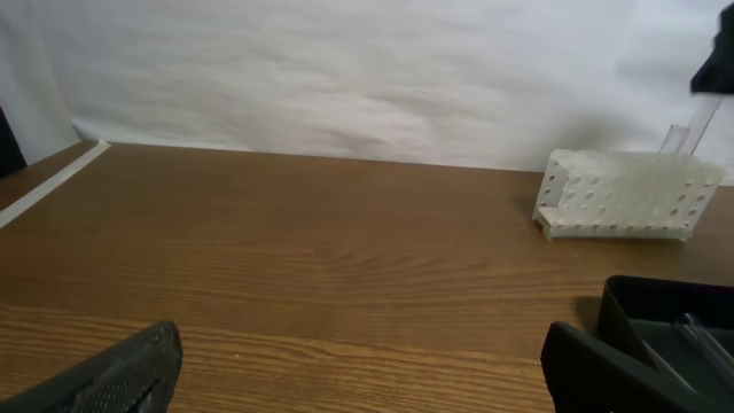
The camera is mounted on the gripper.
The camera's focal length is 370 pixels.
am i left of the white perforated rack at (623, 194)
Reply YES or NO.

YES

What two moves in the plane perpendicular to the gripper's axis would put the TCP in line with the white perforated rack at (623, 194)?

right by 0.281 m and down by 0.101 m

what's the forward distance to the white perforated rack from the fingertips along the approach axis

about 0.332 m

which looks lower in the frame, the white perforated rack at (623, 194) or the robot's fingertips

the robot's fingertips

